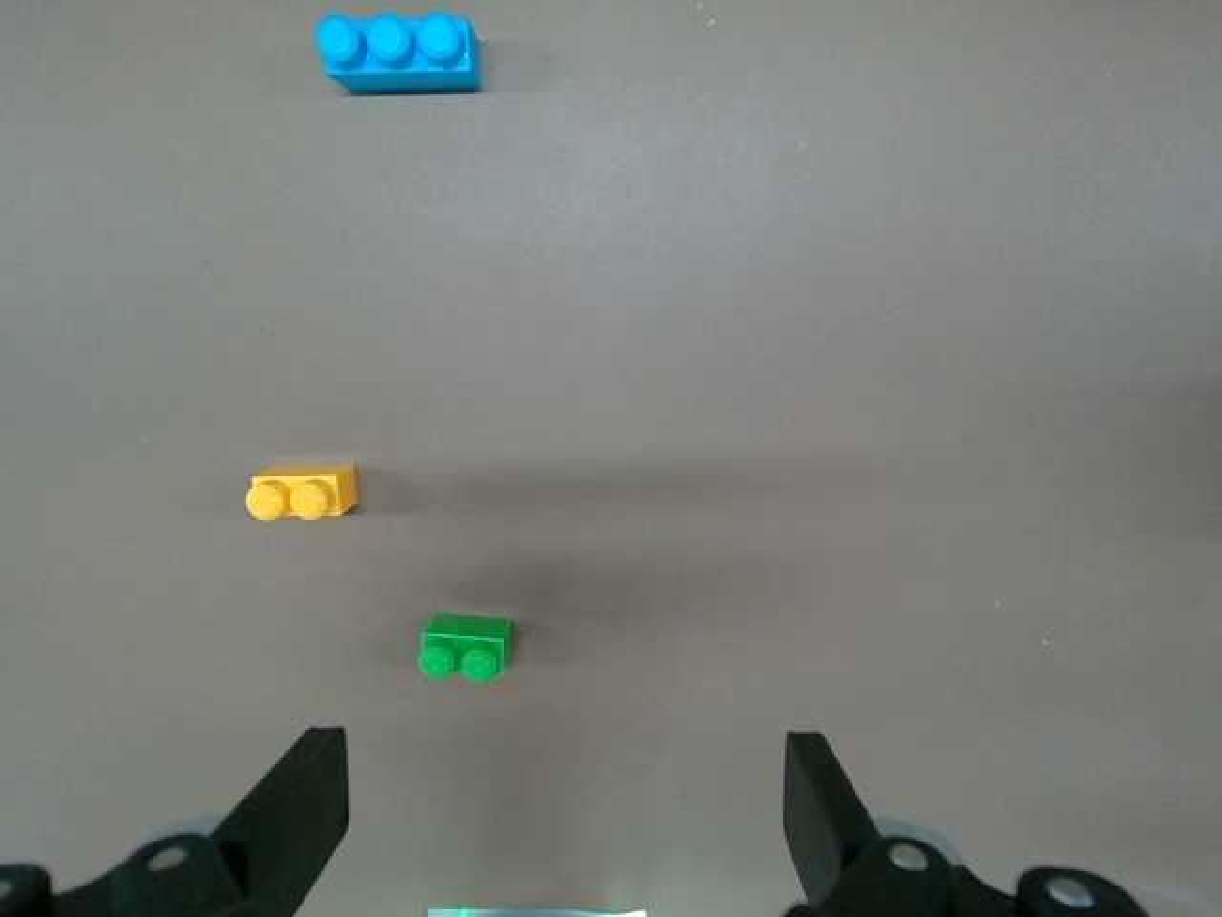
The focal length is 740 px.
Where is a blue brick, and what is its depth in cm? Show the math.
Position in the image: (388, 52)
Edges: (321, 54), (478, 51)
Span in the image = √((478 − 321)² + (54 − 51)²) = 157 px
Real span ≈ 9.7 cm
Depth = focal length × real span ÷ span in the image = 740 × 9.7 ÷ 157 = 45.7 cm
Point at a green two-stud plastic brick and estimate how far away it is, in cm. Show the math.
Position in the image: (468, 644)
Edges: (422, 643), (507, 652)
Span in the image = √((507 − 422)² + (652 − 643)²) = 85 px
Real span ≈ 6.4 cm
Depth = focal length × real span ÷ span in the image = 740 × 6.4 ÷ 85 = 55.7 cm
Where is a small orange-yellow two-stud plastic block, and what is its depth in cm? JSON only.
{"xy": [308, 491], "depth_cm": 52.1}
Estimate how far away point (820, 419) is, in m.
0.559
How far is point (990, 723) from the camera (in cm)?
61.3
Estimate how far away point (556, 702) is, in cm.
60.9
